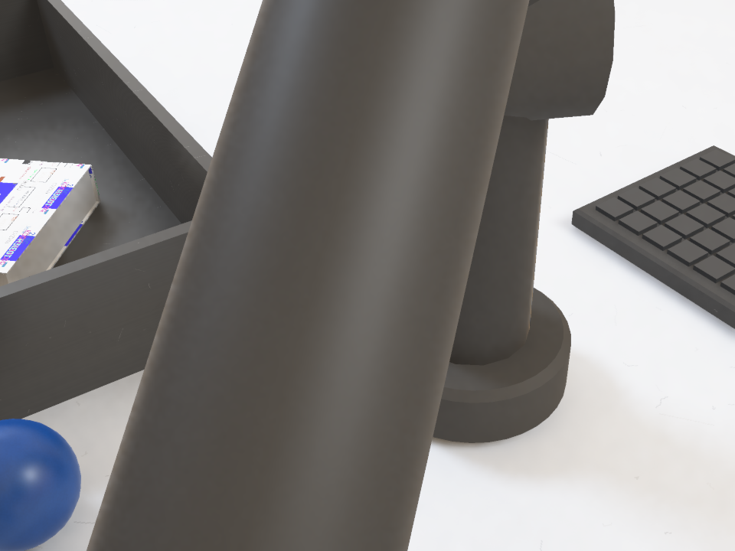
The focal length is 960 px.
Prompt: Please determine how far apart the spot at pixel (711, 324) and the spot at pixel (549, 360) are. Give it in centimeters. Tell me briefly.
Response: I get 12.3 cm.

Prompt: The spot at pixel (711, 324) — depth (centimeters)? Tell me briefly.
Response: Roughly 52.4 cm.

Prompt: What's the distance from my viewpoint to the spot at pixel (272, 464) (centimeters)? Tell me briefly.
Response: Roughly 15.9 cm from the viewpoint.

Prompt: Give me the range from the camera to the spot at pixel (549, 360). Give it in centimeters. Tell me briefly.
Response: Somewhere near 45.6 cm.

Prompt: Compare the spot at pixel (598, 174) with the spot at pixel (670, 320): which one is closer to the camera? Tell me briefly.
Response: Pretty sure it's the spot at pixel (670, 320).

